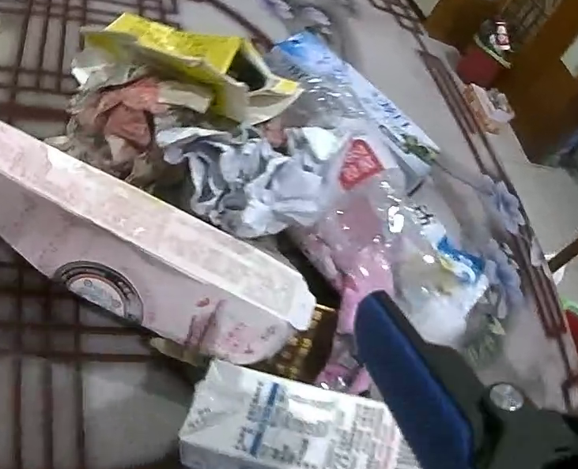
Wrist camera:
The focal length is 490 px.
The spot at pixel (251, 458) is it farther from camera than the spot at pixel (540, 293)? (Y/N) N
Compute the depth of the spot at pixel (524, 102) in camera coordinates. 2.339 m
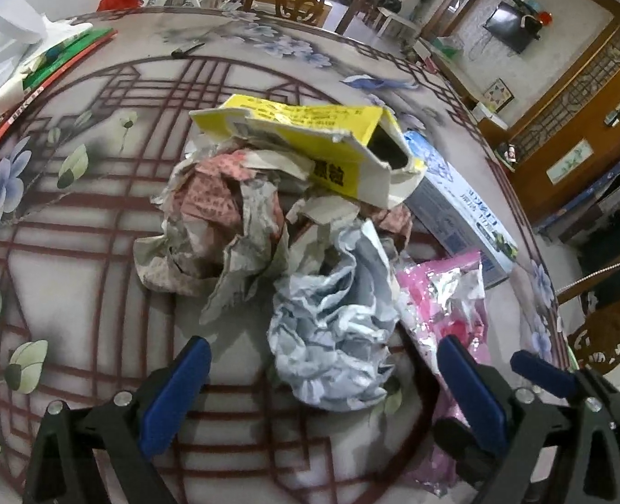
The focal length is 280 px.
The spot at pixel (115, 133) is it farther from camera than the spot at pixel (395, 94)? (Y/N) N
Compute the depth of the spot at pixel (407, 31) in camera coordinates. 3.088 m
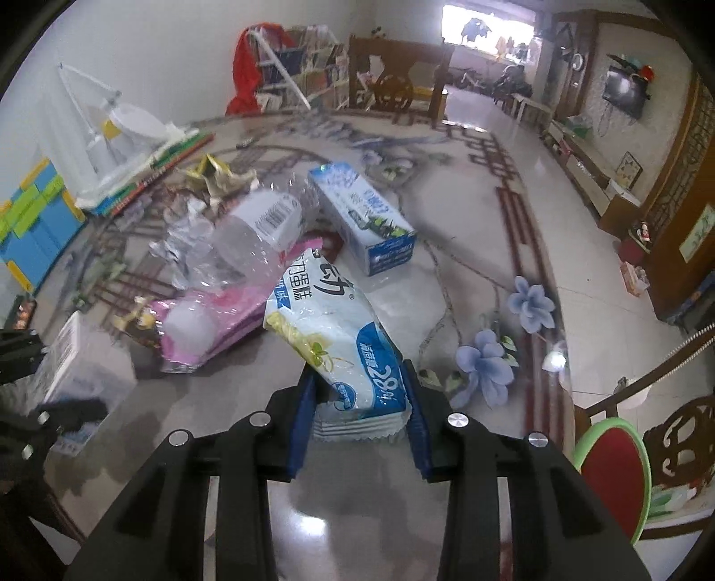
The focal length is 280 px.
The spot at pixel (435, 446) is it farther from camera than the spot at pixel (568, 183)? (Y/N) N
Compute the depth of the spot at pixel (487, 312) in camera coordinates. 0.226 m
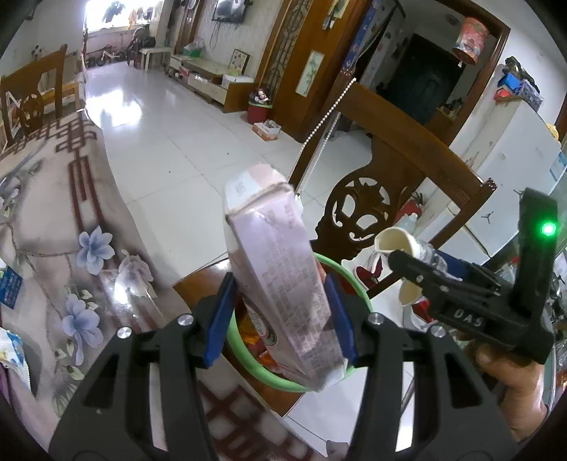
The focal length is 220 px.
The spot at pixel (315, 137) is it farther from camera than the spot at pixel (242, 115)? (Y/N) N
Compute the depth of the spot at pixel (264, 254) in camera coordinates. 0.087 m
